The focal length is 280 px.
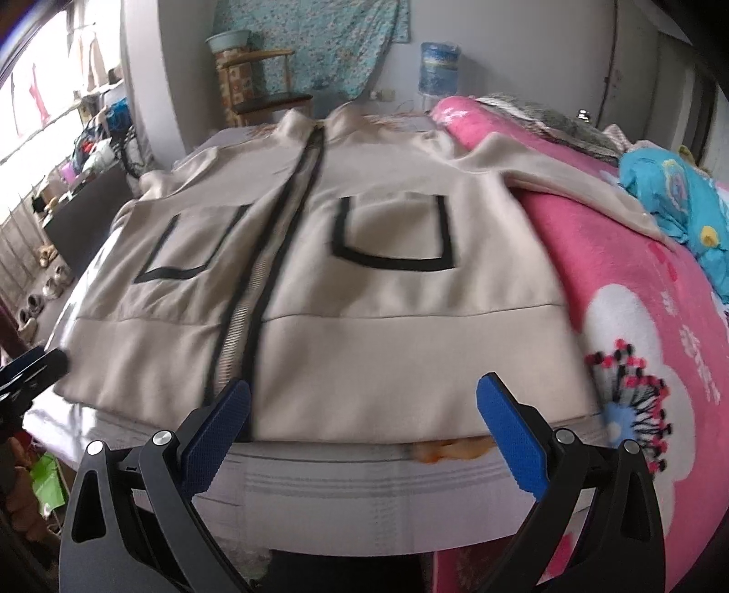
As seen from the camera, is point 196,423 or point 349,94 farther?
point 349,94

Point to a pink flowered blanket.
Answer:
(638, 297)

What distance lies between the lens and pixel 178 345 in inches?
7.32

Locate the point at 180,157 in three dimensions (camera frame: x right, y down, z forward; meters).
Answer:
(-1.151, -0.919, 1.333)

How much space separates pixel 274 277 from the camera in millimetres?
216

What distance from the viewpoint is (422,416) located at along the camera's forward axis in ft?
0.521

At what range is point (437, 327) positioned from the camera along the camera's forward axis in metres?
0.193

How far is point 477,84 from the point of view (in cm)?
147.1

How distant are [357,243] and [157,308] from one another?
18.7 centimetres

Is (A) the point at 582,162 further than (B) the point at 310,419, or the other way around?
(A) the point at 582,162

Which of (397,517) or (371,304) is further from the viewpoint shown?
(371,304)

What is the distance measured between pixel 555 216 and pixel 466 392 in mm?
257

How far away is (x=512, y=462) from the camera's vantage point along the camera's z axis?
0.070m

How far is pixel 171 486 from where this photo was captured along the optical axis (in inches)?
1.73

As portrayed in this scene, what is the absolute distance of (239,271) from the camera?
22.2 cm

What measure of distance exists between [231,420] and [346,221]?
7.92 inches

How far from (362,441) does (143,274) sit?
0.254 m

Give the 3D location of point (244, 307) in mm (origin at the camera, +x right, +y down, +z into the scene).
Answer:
(-89, 4, 200)
